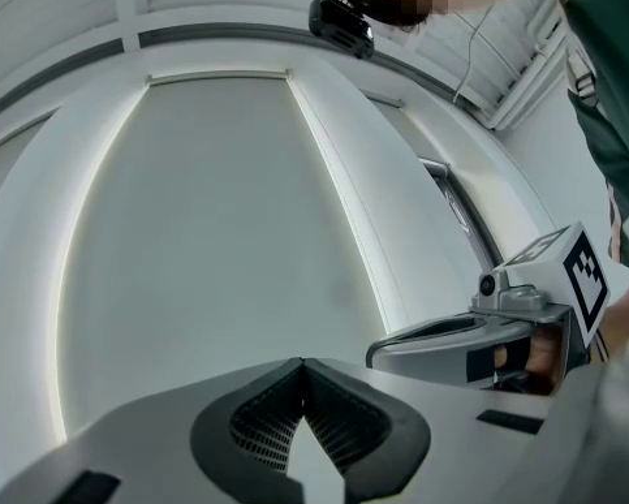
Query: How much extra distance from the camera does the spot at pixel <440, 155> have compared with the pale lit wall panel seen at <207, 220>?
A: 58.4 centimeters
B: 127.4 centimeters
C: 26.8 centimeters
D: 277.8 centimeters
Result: A
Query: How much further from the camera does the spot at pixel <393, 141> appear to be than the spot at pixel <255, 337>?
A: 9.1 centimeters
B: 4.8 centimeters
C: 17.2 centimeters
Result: A
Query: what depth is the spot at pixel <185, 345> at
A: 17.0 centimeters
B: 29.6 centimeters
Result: B
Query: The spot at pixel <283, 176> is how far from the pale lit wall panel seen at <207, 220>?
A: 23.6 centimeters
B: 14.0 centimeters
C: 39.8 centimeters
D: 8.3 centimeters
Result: A
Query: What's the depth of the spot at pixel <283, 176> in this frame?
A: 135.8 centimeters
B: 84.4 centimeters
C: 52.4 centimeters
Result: C
